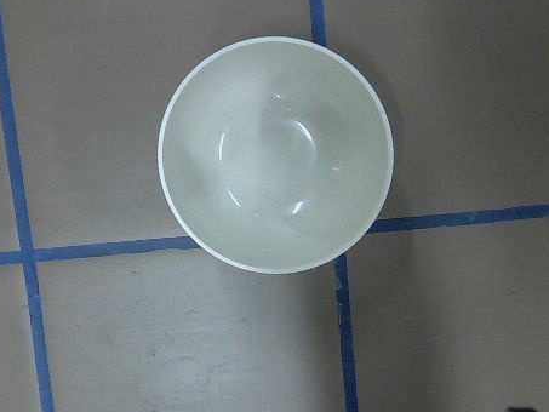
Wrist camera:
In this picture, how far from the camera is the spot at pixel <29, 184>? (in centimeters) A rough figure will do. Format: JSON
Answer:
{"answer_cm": 43}
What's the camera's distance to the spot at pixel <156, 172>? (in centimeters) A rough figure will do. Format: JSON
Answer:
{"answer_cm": 43}
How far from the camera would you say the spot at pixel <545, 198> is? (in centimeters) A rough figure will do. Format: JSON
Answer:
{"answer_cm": 43}
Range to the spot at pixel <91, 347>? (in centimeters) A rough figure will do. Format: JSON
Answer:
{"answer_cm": 44}
